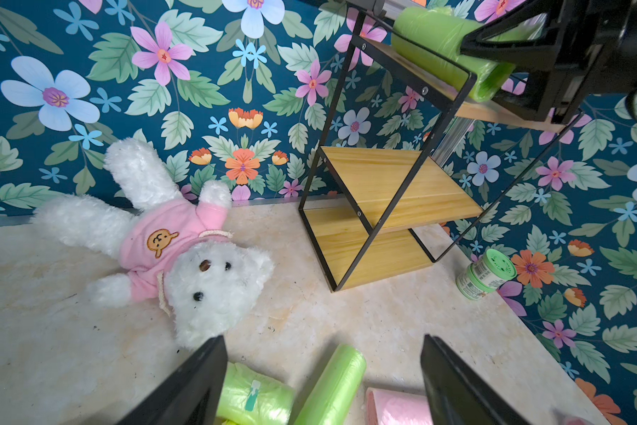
Question: With respect to the pink roll at x=395, y=408, does the lime green roll at x=432, y=28 appear down or up in the frame?
Answer: Up

Question: From the gripper, is the pink roll at x=395, y=408 toward the right or left edge of the image?
Answer: Right

Question: The gripper should line up with the lime green roll at x=432, y=28; which way should it move sideways?
Answer: Right

